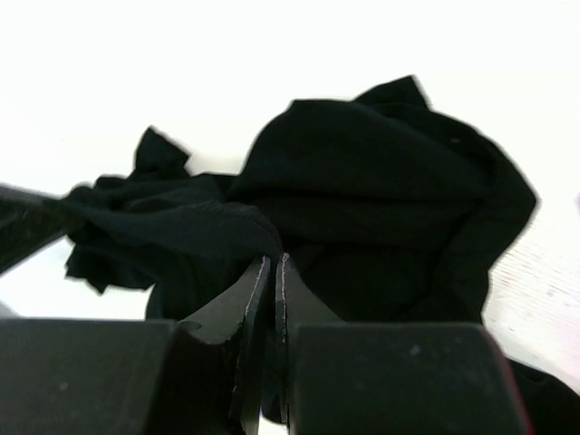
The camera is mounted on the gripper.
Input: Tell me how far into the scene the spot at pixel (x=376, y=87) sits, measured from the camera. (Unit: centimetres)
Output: About 29.1 centimetres
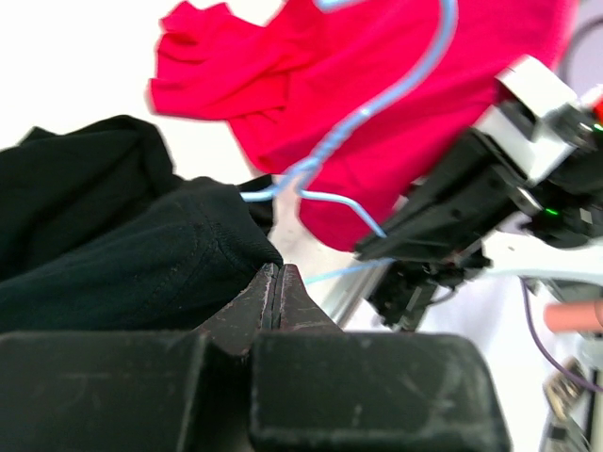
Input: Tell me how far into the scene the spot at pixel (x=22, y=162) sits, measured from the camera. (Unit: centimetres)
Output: About 35.9 centimetres
